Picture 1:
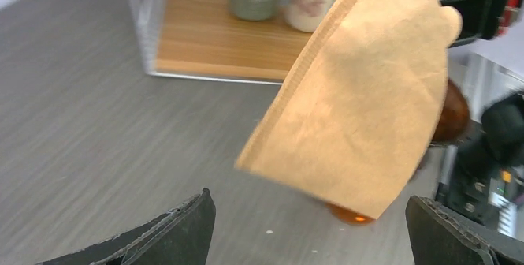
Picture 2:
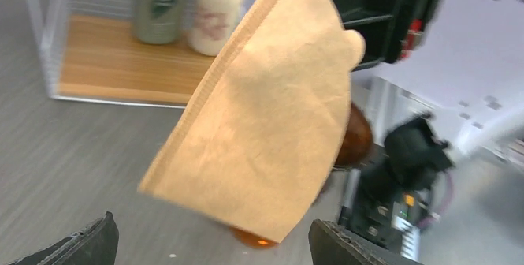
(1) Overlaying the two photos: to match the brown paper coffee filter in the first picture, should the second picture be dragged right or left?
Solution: right
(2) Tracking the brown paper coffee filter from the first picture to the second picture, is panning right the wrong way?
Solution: yes
